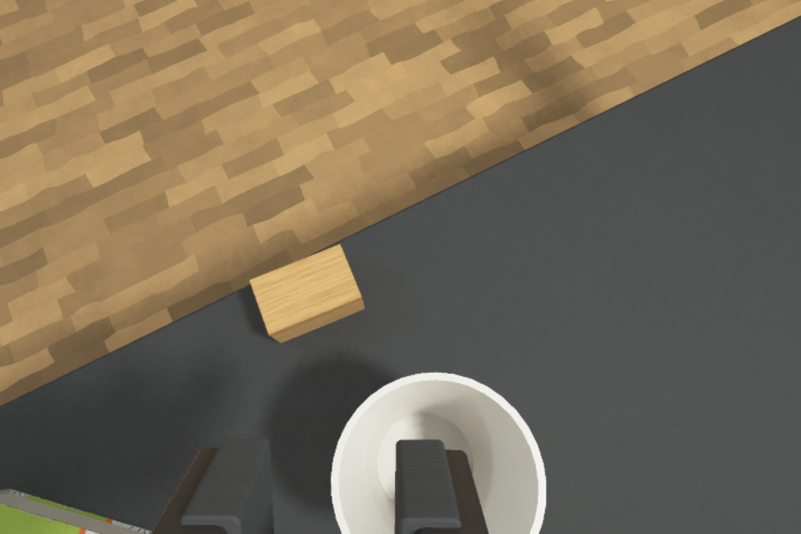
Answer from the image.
Q: Does reaching the block mean moving the hand left or right? Return JSON.
A: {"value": "left"}
Q: Measured only along the gripper's pointing direction, how far away from the fingertips is the block (metres)? Return JSON.
A: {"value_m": 0.189}
Q: how far is the cup in front of gripper along the direction its pointing
(Unit: metres) Return JSON.
A: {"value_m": 0.178}
